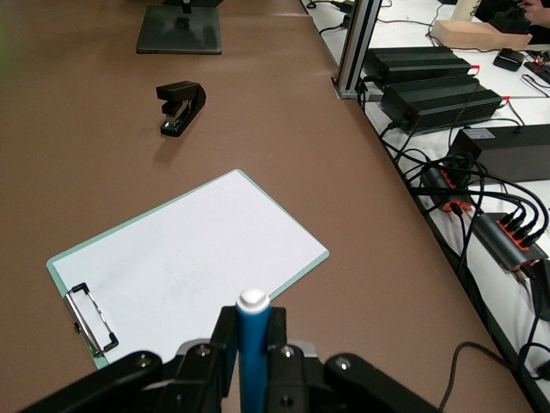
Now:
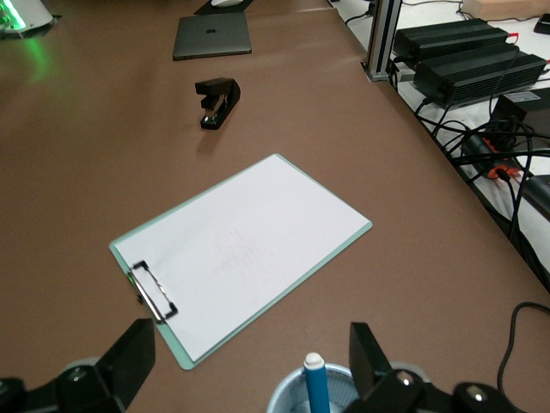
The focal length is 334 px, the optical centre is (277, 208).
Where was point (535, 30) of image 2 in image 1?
[494, 63]
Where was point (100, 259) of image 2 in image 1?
[35, 278]
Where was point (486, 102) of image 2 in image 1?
[447, 132]
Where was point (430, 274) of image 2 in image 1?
[381, 309]
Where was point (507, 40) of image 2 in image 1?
[469, 72]
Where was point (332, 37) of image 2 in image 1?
[305, 47]
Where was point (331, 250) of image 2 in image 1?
[286, 280]
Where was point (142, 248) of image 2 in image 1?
[83, 268]
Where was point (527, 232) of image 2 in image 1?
[473, 269]
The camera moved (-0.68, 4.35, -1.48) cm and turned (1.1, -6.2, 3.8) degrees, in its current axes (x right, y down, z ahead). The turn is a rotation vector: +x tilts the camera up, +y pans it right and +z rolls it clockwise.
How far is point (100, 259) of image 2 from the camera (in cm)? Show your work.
Same point in image 1: (35, 278)
Lens distortion: small
Without the rotation = (35, 278) rotated by (-1.1, 6.2, -3.8) degrees = (90, 294)
Disparity in y = 294 - 259 = 35 px
Pixels from centre = 294 - 208 = 86 px
Depth = (focal length * move down - pixels from centre * move ahead) / disparity = (334 * 4.35 - 86 * (-1.48)) / 35 = (1452.9 - (-127.28)) / 35 = 1580.18 / 35 = 45.1 cm
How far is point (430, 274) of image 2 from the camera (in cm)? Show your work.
Same point in image 1: (381, 309)
Lens distortion: small
Without the rotation = (381, 309) rotated by (-1.1, 6.2, -3.8) degrees = (430, 312)
Disparity in y = 312 - 274 = 38 px
Pixels from centre = 312 - 208 = 104 px
Depth = (focal length * move down - pixels from centre * move ahead) / disparity = (334 * 4.35 - 104 * (-1.48)) / 38 = (1452.9 - (-153.92)) / 38 = 1606.82 / 38 = 42.3 cm
